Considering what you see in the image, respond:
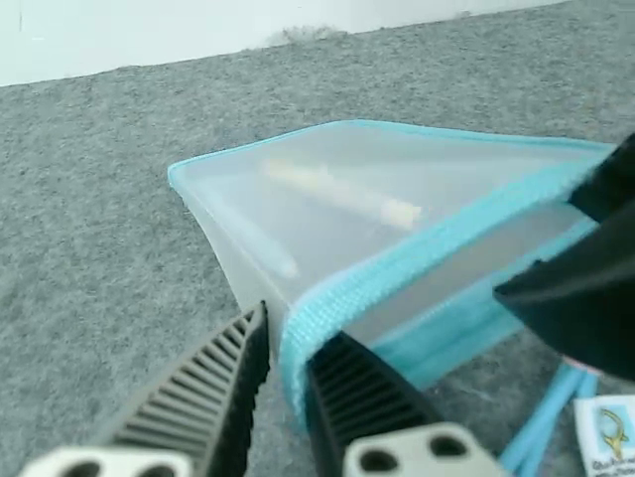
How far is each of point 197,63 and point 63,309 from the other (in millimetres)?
251

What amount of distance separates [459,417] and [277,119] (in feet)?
0.772

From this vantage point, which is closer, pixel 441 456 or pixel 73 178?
pixel 441 456

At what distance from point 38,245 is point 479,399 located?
0.252 metres

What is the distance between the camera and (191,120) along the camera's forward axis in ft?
1.105

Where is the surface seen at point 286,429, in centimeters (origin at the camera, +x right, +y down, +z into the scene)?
(-1.2, 7.8, 18.5)

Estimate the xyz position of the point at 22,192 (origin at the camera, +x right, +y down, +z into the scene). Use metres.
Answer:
(-0.194, -0.031, 0.297)

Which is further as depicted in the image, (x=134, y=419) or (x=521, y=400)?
(x=521, y=400)

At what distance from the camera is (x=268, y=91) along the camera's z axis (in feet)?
1.167

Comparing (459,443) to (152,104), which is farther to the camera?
(152,104)

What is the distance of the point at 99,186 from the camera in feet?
0.970

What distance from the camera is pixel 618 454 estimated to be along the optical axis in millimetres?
170

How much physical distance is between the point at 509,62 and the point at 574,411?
279mm

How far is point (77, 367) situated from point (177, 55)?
29.1 cm

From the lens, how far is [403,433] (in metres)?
0.075

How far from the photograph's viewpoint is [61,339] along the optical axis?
0.222 meters

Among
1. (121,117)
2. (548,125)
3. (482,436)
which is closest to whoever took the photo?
(482,436)

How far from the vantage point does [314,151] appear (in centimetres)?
25.9

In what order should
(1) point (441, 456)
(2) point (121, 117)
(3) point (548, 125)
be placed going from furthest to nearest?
(2) point (121, 117)
(3) point (548, 125)
(1) point (441, 456)

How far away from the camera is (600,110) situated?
0.309 meters

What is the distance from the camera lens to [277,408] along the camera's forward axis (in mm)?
191

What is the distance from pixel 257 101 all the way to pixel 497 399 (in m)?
0.265

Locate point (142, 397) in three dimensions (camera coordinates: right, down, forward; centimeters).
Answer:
(-3.4, 3.1, 8.8)
